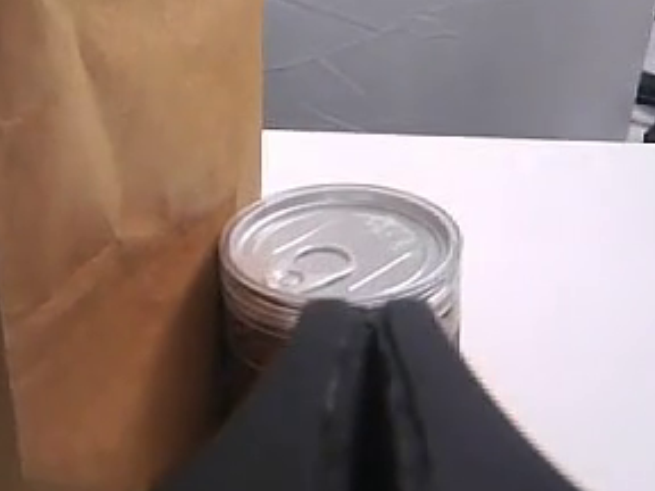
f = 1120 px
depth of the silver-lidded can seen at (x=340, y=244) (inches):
13.8
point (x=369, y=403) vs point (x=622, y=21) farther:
point (x=622, y=21)
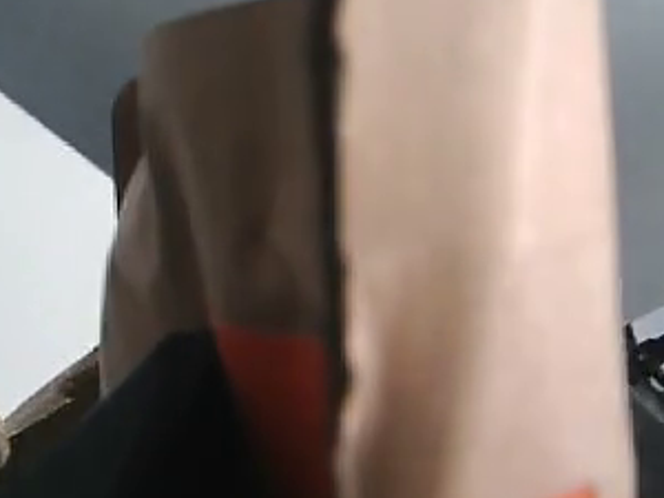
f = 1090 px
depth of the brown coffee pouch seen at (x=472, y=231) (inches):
3.0
